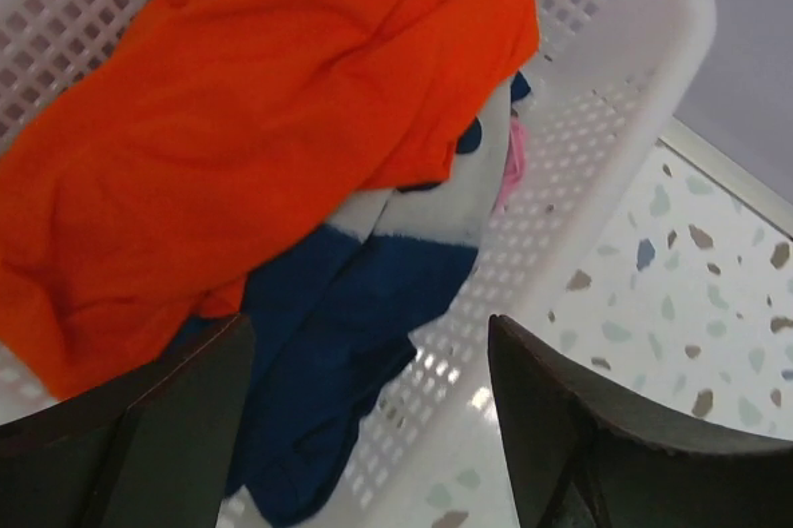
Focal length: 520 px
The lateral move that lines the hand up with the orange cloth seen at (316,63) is 1 in to the left.
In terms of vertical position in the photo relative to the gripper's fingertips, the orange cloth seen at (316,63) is further up.
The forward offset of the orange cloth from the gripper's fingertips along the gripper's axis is 5 in.
